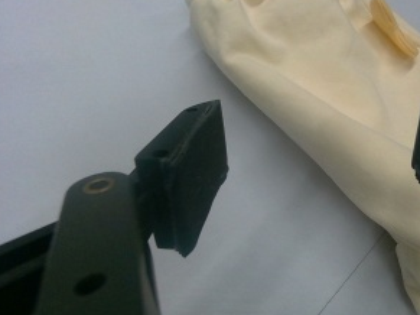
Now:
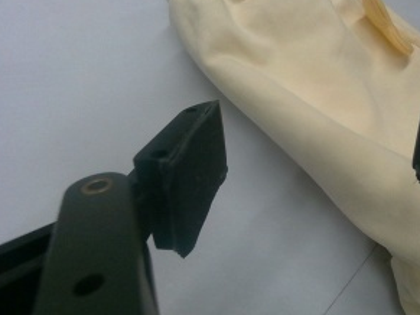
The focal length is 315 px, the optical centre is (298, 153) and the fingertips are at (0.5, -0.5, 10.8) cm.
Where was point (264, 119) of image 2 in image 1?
[278, 111]
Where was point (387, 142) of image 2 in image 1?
[394, 137]
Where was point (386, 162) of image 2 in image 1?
[393, 154]
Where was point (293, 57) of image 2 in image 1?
[305, 56]
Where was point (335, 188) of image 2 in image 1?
[345, 176]
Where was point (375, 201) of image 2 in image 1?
[383, 189]
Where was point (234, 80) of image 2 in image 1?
[251, 76]
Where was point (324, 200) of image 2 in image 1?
[333, 189]
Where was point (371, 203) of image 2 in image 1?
[379, 191]
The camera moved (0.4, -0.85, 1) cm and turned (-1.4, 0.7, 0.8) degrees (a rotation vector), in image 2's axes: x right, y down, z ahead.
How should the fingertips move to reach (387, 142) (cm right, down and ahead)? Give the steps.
Same point in image 1: (394, 137)
Lens distortion: small
With the camera's turn undone = (394, 137) rotated by (1.4, -0.7, -0.8) degrees = (390, 128)
Shift in y = 128 − 142 = -14 px
Pixels from centre = 128 − 153 = -25 px
Depth = (focal length × move down − pixels from centre × move ahead) ÷ shift = (315 × (-0.85) − (-25) × 1) ÷ (-14) = (-267.75 − (-25)) ÷ (-14) = -242.75 ÷ (-14) = 17.3 cm
Right of the camera = (x − centre x) × depth ÷ focal length = (387 − 298) × 17.3 ÷ 315 = 4.9 cm
Down from the camera = (y − centre y) × depth ÷ focal length = (142 − 153) × 17.3 ÷ 315 = -0.6 cm
Offset = (right, down, depth) − fingertips = (4.9, -0.6, 17.3) − (0.5, -0.5, 10.8) = (4.4, -0.1, 6.5) cm
If I closed now, would that point be between the fingertips? no
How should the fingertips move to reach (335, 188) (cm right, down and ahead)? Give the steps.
Same point in image 1: (345, 176)
Lens distortion: small
With the camera's turn undone = (345, 176) rotated by (1.4, -0.7, -0.8) degrees = (341, 168)
Shift in y = 168 − 188 = -20 px
Pixels from centre = 168 − 153 = 15 px
Depth = (focal length × move down − pixels from centre × move ahead) ÷ shift = (315 × (-0.85) − 15 × 1) ÷ (-20) = (-267.75 − 15) ÷ (-20) = -282.75 ÷ (-20) = 14.1 cm
Right of the camera = (x − centre x) × depth ÷ focal length = (335 − 298) × 14.1 ÷ 315 = 1.7 cm
Down from the camera = (y − centre y) × depth ÷ focal length = (188 − 153) × 14.1 ÷ 315 = 1.6 cm
Offset = (right, down, depth) − fingertips = (1.7, 1.6, 14.1) − (0.5, -0.5, 10.8) = (1.2, 2.1, 3.3) cm
If I closed now, would that point be between the fingertips? no
